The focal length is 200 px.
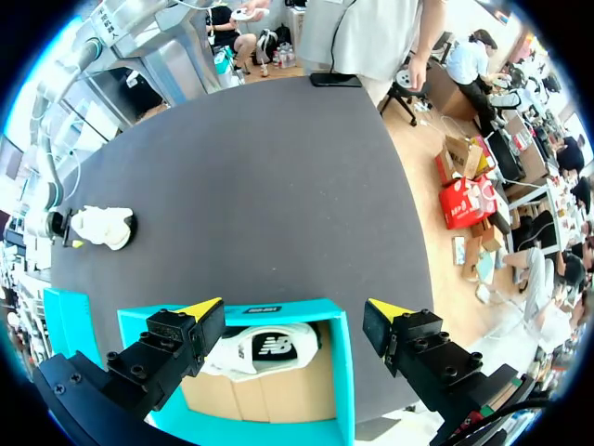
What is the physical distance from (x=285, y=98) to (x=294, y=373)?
0.672 metres

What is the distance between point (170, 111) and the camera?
0.500 meters

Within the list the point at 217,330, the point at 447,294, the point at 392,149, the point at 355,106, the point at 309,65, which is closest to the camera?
the point at 217,330

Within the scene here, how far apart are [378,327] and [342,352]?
16.6cm

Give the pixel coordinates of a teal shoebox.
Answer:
[339, 373]

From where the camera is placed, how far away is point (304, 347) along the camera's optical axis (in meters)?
0.224

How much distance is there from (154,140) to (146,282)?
0.438 metres

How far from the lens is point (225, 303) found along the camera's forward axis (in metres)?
0.348

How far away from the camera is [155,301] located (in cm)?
34.8

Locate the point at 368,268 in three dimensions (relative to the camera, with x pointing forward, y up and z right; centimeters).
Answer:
(35.7, -8.0, 14.0)

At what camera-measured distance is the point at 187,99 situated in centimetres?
74.2

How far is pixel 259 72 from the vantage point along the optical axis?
1.587m

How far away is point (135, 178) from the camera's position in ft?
1.428

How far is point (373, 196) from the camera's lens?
1.291 feet

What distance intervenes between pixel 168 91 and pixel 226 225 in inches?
33.70

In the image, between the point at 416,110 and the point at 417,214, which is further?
the point at 416,110

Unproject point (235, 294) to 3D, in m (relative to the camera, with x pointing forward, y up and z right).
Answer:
(0.353, -0.129, -0.116)

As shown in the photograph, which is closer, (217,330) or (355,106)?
(217,330)
